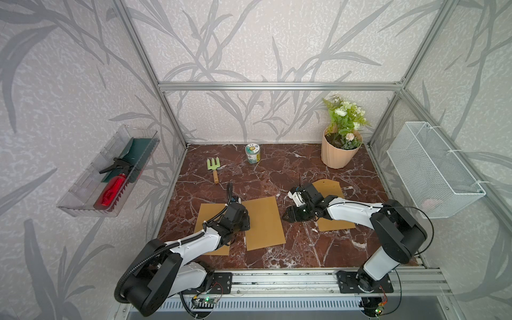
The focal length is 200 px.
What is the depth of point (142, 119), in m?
0.88
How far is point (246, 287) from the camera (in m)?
0.74
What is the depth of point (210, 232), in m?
0.61
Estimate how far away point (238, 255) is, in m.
0.82
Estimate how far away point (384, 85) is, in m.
0.96
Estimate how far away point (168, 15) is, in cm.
75.3
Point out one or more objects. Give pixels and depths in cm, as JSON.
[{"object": "white wire mesh basket", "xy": [443, 187], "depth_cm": 62.2}, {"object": "aluminium front rail", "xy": [408, 284], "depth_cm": 75.5}, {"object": "green dustpan scoop", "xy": [139, 148], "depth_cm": 76.3}, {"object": "aluminium frame back bar", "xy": [397, 86], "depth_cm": 95.3}, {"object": "green artificial plant", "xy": [347, 119], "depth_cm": 92.8}]
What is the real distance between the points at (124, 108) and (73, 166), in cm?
30.0
